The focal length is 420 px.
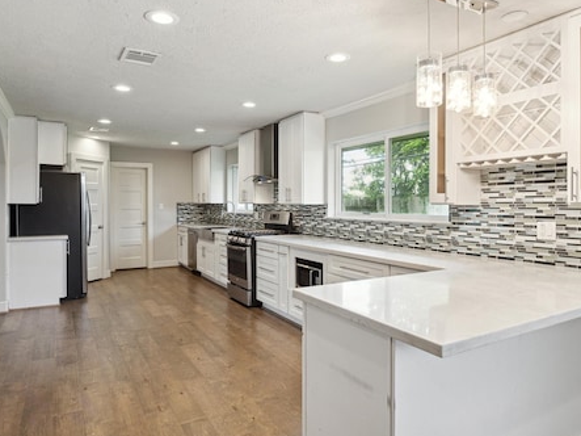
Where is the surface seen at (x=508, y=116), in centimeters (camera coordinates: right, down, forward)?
(129, -60, 242)

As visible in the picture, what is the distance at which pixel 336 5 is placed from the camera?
2.17 metres

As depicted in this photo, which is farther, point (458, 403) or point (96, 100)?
point (96, 100)

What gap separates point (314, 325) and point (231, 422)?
103cm

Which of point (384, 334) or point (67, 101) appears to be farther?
point (67, 101)

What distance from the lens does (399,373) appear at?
1457mm

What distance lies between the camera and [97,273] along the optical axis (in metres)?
6.95

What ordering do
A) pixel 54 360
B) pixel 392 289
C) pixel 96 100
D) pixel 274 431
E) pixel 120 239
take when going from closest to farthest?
pixel 392 289
pixel 274 431
pixel 54 360
pixel 96 100
pixel 120 239

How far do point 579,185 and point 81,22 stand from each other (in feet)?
9.44

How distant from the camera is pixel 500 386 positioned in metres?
1.77

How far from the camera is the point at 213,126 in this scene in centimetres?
565

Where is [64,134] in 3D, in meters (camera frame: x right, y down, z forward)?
(-2.98, -1.11, 5.67)

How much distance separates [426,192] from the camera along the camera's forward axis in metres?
3.60

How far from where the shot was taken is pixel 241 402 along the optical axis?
2692 mm

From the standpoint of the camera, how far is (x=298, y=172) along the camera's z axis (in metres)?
4.71

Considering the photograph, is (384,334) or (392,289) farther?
(392,289)

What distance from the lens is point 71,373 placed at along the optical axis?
322 cm

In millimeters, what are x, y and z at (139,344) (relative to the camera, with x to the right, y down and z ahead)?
(-1319, 1106, 3813)

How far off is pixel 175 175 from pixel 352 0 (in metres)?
6.80

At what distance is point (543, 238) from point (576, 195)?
1.73ft

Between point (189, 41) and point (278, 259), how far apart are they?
8.12ft

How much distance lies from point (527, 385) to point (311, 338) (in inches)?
39.0

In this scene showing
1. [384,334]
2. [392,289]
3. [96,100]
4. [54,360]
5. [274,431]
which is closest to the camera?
[384,334]
